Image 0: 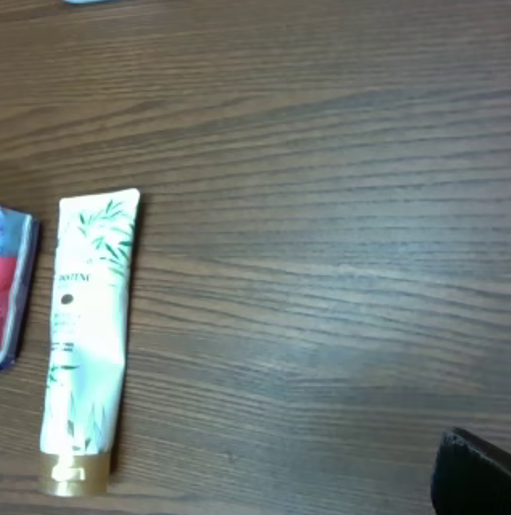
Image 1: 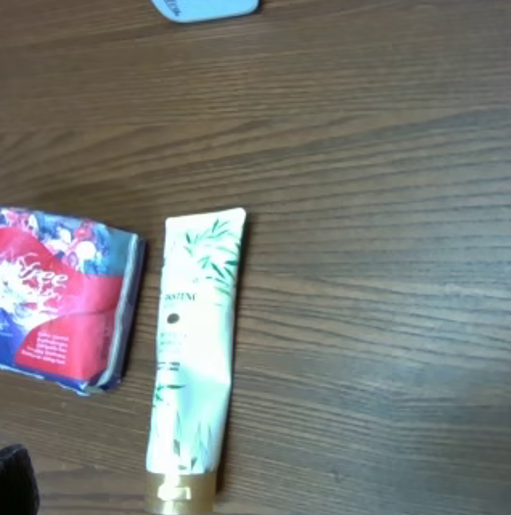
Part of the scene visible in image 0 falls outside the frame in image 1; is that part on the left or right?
right
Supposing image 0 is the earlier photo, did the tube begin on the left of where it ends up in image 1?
yes
